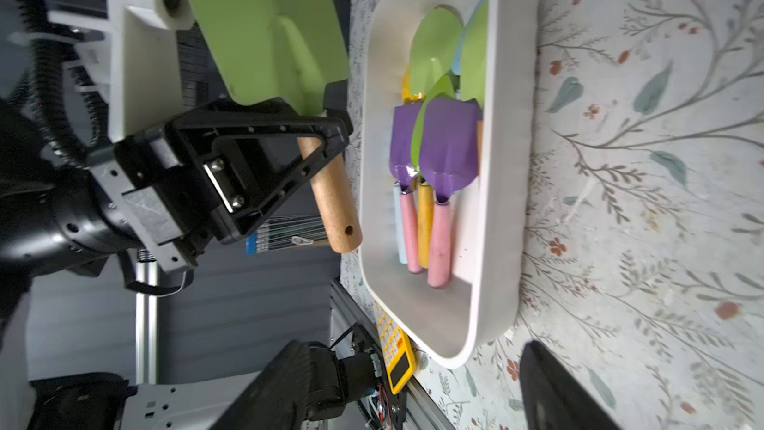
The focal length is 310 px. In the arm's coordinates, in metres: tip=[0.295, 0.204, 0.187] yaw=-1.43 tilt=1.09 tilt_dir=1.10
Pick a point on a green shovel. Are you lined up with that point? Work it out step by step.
Green shovel: pixel (266, 5)
Where the gripper would land if it went straight down: (666, 285)
Offset right in the picture ~ -0.088 m
Offset up in the picture ~ 0.138 m
Picture right, in the arm's axes = (cos(yaw), sin(yaw)) = (cos(-1.43), sin(-1.43)) = (0.140, -0.990)
Picture up, in the arm's axes = (-sin(yaw), cos(yaw)) = (0.990, 0.140)
Move = offset right * picture right + offset up * picture up = -0.088 * (0.140, -0.990) + 0.138 * (0.990, 0.140) = (0.124, 0.106) m
Goal = tip + move = (0.295, 0.204) + (0.124, 0.106) = (0.419, 0.310) m
Length of the move = sqrt(0.124**2 + 0.106**2) = 0.163 m
Lined up (within 0.02 m)? 0.163 >= 0.02, so no
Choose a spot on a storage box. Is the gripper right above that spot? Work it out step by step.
Storage box: pixel (511, 100)
Where the gripper would land if it went straight down: (666, 285)
Offset right in the picture ~ -0.077 m
Offset up in the picture ~ 0.119 m
Picture right, in the arm's axes = (cos(yaw), sin(yaw)) = (cos(-1.43), sin(-1.43)) = (0.140, -0.990)
Picture up, in the arm's axes = (-sin(yaw), cos(yaw)) = (0.990, 0.140)
Move = offset right * picture right + offset up * picture up = -0.077 * (0.140, -0.990) + 0.119 * (0.990, 0.140) = (0.107, 0.093) m
Goal = tip + move = (0.295, 0.204) + (0.107, 0.093) = (0.402, 0.297) m
Length of the move = sqrt(0.107**2 + 0.093**2) = 0.142 m
Lined up (within 0.02 m)? 0.142 >= 0.02, so no
